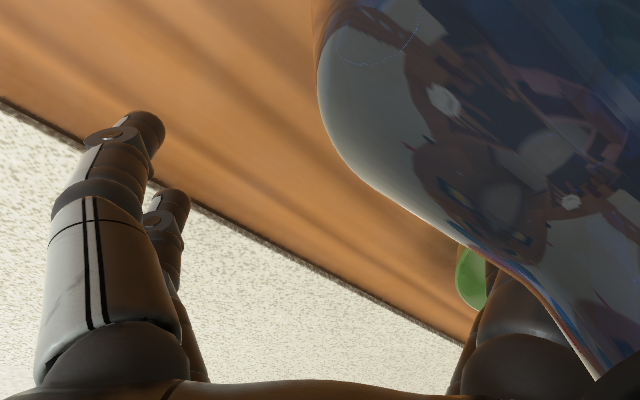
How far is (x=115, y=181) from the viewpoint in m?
0.083

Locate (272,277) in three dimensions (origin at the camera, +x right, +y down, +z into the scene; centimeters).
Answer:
(-5.0, 8.1, 33.1)

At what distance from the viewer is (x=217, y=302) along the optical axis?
0.359m

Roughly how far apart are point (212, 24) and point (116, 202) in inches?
6.10

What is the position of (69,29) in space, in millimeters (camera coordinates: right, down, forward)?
(-150, -102, 189)

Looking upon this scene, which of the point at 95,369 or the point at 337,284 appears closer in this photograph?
the point at 95,369

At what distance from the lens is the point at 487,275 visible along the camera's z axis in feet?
0.358

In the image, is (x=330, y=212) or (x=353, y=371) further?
(x=353, y=371)

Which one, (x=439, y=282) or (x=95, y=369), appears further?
(x=439, y=282)

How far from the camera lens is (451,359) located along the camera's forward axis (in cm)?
46.6

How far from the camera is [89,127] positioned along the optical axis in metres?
0.231

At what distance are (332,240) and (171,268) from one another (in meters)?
0.214

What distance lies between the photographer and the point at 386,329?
0.405 metres

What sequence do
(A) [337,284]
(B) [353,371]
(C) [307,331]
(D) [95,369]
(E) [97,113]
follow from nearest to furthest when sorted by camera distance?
(D) [95,369], (E) [97,113], (A) [337,284], (C) [307,331], (B) [353,371]

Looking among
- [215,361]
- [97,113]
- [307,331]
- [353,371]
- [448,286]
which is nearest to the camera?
[97,113]

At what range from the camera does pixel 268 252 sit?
30.5cm

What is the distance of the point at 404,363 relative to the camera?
47.2 centimetres

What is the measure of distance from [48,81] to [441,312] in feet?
1.465

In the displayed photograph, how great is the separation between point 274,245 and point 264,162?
0.309ft

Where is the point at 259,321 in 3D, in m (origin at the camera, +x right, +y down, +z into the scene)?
(-0.074, 0.149, 0.387)

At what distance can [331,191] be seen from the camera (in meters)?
0.273
